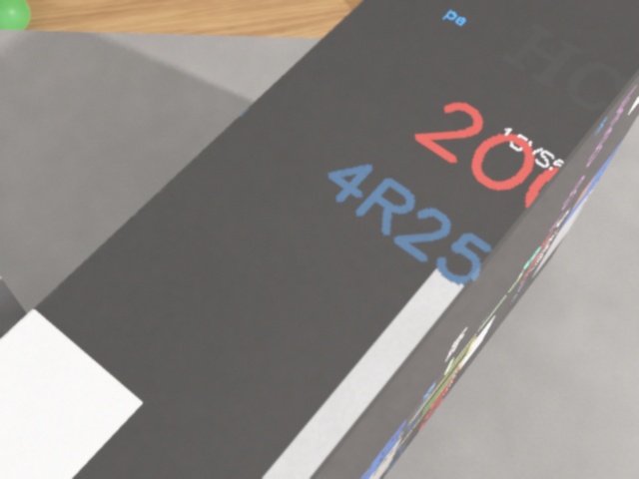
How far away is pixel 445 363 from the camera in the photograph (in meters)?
0.225

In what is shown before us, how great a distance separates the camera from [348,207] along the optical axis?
0.546 ft

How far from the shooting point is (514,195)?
0.169m

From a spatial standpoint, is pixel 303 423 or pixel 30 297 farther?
pixel 30 297

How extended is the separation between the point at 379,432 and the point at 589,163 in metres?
0.090

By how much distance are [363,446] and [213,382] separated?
4.4 centimetres

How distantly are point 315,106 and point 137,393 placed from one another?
7.0 cm

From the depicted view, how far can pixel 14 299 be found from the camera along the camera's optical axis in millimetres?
184

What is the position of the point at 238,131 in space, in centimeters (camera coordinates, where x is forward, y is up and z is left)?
(17.4, 2.2, 1.7)

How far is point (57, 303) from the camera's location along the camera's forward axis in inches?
6.11

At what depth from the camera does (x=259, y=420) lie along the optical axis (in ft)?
0.479

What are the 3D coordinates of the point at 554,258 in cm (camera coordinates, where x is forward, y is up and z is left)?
(35.0, -0.8, -9.8)

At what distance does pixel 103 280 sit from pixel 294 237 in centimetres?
3.7

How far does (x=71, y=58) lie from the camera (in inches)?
15.46

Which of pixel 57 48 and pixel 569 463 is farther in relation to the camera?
pixel 57 48

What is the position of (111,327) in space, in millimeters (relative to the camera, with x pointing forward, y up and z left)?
(153, -16, 38)

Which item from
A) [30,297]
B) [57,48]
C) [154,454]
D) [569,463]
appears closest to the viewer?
[154,454]

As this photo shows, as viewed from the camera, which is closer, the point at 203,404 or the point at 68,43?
the point at 203,404

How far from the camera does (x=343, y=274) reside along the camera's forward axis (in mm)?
160

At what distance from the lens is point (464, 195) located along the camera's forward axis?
169mm

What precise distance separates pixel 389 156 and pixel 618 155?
0.776 ft

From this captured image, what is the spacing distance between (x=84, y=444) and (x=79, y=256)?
211mm

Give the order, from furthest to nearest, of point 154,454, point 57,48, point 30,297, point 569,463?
1. point 57,48
2. point 30,297
3. point 569,463
4. point 154,454
